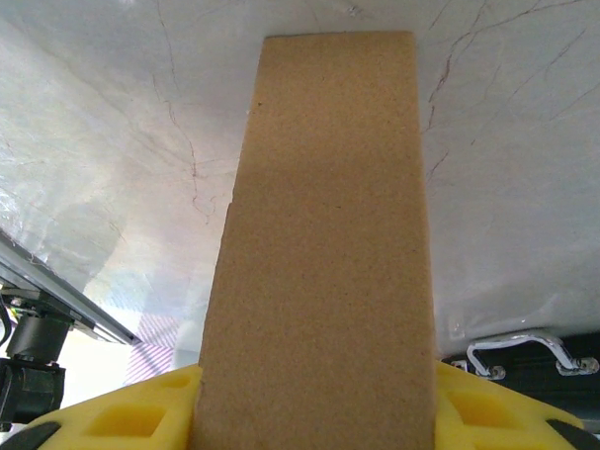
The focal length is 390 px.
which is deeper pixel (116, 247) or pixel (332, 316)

pixel (116, 247)

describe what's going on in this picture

a gripper with yellow fingers has a long, brown cardboard-like piece between them, over a shiny pale grey surface with reddish and dark veins. a black object with a silver handle sits at the lower right, and there's a metal rail with some black equipment at the lower left.

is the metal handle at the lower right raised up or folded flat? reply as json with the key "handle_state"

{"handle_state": "raised up"}

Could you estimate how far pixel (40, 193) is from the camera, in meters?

0.214

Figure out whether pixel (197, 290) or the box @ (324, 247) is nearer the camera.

box @ (324, 247)

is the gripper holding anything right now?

yes, there's a flat brown piece between its jaws.

